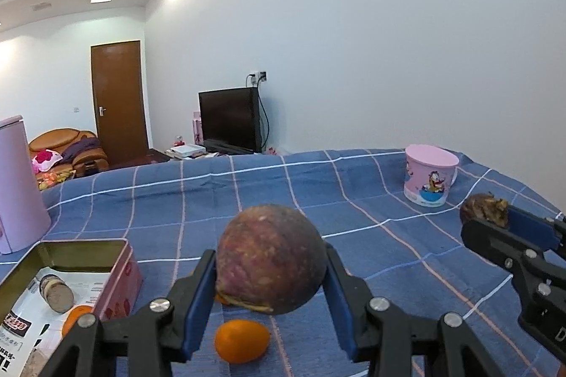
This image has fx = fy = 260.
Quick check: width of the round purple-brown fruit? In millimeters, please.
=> 45 millimeters
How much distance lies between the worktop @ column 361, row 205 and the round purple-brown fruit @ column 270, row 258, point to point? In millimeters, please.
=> 339 millimeters
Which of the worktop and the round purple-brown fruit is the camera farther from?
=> The worktop
